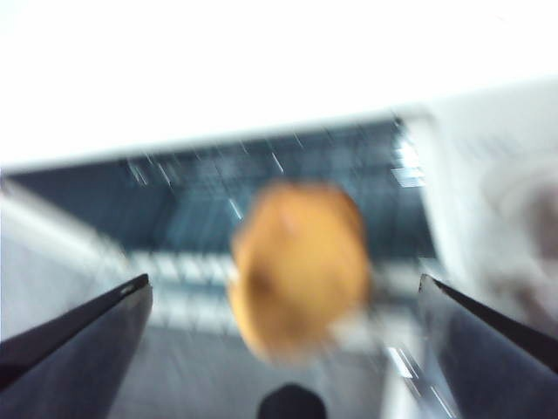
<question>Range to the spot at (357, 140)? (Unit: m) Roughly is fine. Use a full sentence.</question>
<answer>The spot at (357, 140) lies at roughly 0.32 meters from the camera.</answer>
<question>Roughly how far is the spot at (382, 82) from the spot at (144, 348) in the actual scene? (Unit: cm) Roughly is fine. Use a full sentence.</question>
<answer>The vector from the spot at (382, 82) to the spot at (144, 348) has a length of 32 centimeters.</answer>
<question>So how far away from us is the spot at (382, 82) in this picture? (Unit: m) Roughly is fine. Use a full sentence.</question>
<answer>The z-distance from the camera to the spot at (382, 82) is 0.10 meters.</answer>
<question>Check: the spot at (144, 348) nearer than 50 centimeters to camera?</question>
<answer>yes</answer>
